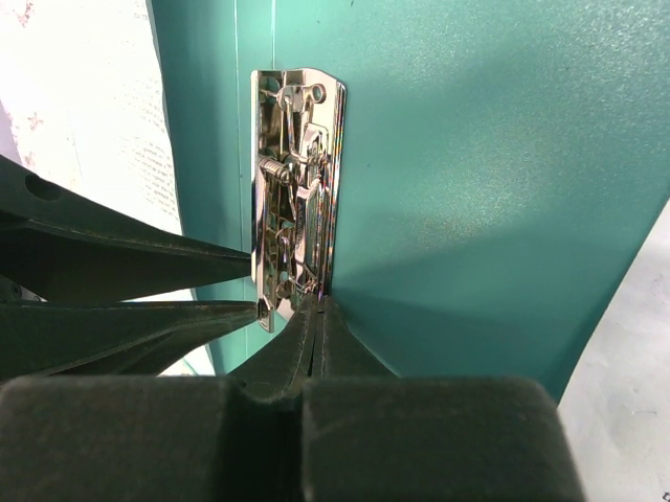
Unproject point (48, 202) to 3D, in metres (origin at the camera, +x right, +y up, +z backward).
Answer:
(-0.084, 0.015, -0.118)

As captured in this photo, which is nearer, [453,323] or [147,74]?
[453,323]

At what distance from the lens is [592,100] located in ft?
0.253

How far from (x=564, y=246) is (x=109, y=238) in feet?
0.420

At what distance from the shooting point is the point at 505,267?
0.100 m

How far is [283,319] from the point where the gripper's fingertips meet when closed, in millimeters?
24

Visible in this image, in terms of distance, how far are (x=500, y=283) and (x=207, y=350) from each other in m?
0.189

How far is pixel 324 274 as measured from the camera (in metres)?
0.143

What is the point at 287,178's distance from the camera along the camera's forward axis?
137 millimetres

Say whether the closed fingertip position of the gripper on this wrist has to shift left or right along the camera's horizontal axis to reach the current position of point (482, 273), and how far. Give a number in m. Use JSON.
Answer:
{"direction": "right", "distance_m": 0.043}

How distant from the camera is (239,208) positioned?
0.176m

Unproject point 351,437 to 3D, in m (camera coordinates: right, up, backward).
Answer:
(0.001, -0.014, -0.031)

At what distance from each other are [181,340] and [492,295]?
10.8 centimetres

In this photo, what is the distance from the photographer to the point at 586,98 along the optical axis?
3.06 inches

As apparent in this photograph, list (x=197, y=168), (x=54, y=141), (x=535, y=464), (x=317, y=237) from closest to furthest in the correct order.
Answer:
(x=535, y=464) < (x=317, y=237) < (x=197, y=168) < (x=54, y=141)

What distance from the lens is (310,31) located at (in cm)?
12.0

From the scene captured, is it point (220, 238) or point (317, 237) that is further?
point (220, 238)

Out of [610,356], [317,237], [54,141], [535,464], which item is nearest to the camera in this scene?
[535,464]

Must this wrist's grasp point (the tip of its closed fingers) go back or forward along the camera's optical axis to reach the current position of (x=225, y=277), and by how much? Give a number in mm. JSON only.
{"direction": "forward", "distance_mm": 24}

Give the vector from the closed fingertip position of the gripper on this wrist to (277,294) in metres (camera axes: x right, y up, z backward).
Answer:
(-0.017, 0.004, -0.009)

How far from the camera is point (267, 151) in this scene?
0.138m

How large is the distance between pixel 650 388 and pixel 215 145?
16.5 centimetres

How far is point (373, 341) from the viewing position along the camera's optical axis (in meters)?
0.140

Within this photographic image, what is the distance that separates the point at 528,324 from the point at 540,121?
4.8 cm

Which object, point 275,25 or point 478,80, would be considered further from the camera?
point 275,25

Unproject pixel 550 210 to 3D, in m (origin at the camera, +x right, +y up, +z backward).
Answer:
(0.046, 0.009, -0.088)

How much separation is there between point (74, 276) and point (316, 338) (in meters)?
0.092
